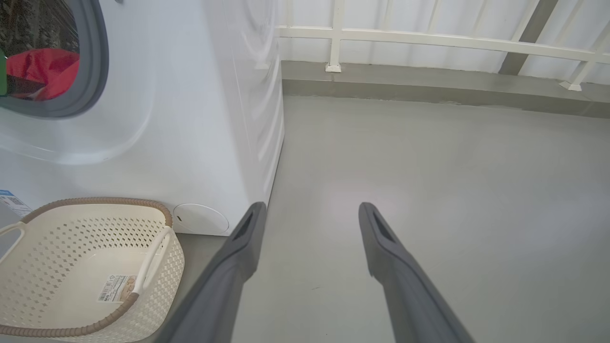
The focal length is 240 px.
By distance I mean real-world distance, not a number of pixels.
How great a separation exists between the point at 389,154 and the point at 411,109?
0.362 meters

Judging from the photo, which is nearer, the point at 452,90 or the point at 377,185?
the point at 377,185

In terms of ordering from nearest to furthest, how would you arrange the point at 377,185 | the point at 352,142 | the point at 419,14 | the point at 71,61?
the point at 71,61 → the point at 377,185 → the point at 352,142 → the point at 419,14

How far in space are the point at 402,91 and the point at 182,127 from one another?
98.4 cm

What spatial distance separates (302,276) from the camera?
1.584ft

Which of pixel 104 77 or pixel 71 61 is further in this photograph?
pixel 71 61

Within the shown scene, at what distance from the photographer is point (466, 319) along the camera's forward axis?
419 mm

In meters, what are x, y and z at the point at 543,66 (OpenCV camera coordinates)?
(1.201, -0.607, 1.105)

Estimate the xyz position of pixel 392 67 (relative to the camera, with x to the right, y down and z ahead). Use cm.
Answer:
(44.1, -59.7, 115.0)

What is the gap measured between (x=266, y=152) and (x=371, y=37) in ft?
2.723

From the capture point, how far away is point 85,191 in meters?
0.433

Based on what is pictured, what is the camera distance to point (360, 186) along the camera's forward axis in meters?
0.669

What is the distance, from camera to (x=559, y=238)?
21.46 inches

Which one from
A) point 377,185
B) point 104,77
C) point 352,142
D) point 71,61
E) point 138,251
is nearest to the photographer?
point 104,77

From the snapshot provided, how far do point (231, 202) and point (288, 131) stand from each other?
0.507m

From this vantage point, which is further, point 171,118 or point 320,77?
point 320,77

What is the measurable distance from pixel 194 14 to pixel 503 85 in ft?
4.370

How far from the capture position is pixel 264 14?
446 mm

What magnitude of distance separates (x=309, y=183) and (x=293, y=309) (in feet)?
1.123

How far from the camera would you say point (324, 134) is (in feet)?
2.808

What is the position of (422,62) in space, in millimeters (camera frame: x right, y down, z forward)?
(595, -630, 1152)

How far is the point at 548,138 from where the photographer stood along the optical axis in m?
0.850

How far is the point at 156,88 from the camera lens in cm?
28.4
